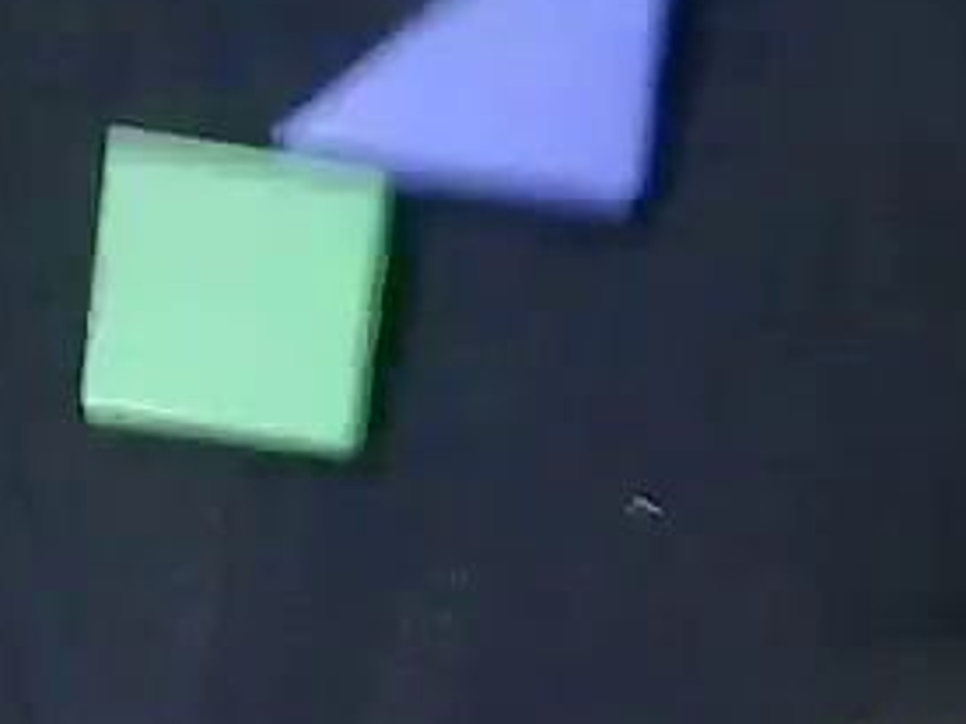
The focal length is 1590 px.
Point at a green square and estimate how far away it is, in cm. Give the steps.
Location: (239, 257)
Opposite edges: (220, 440), (250, 147)
Span in the image = sqrt((250 - 220)^2 + (440 - 147)^2) = 295 px
Actual span ≈ 3.7 cm
Distance from the camera = focal length * actual span / span in the image = 1590 * 3.7 / 295 = 19.9 cm
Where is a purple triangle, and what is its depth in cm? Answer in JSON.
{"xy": [512, 92], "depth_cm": 19.8}
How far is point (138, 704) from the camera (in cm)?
20.6
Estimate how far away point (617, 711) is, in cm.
20.7
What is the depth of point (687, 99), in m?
0.204
